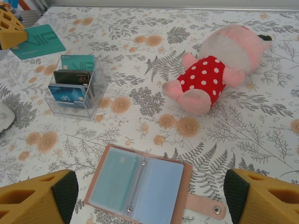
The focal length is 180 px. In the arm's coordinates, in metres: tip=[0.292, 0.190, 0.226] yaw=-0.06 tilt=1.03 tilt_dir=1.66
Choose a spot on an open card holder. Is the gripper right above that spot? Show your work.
Open card holder: at (117, 179)
Where the gripper would land: (185, 207)
Error right in the picture ~ -0.106 m
Error up in the picture ~ 0.043 m
Picture right, in the arm's axes = (cos(yaw), sin(yaw)) = (cos(-0.06), sin(-0.06)) = (0.998, -0.060)
Picture up, in the arm's axes = (-sin(yaw), cos(yaw)) = (0.060, 0.998)
Move = error right * picture right + error up * picture up = -0.106 * (0.998, -0.060) + 0.043 * (0.060, 0.998) = (-0.103, 0.049) m
Goal = tip + move = (0.292, 0.190) + (-0.103, 0.049) = (0.189, 0.239) m
Distance to move = sqrt((-0.103)**2 + 0.049**2) = 0.114 m
Lined up (within 0.02 m)? 0.114 >= 0.02, so no
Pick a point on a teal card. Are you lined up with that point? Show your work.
Teal card: at (39, 42)
Where the gripper would land: (185, 207)
Error right in the picture ~ -0.200 m
Error up in the picture ~ 0.234 m
Picture right, in the arm's axes = (cos(yaw), sin(yaw)) = (cos(-0.06), sin(-0.06)) = (0.998, -0.060)
Picture up, in the arm's axes = (-sin(yaw), cos(yaw)) = (0.060, 0.998)
Move = error right * picture right + error up * picture up = -0.200 * (0.998, -0.060) + 0.234 * (0.060, 0.998) = (-0.186, 0.246) m
Goal = tip + move = (0.292, 0.190) + (-0.186, 0.246) = (0.106, 0.436) m
Distance to move = sqrt((-0.186)**2 + 0.246**2) = 0.308 m
Lined up (within 0.02 m)? 0.308 >= 0.02, so no
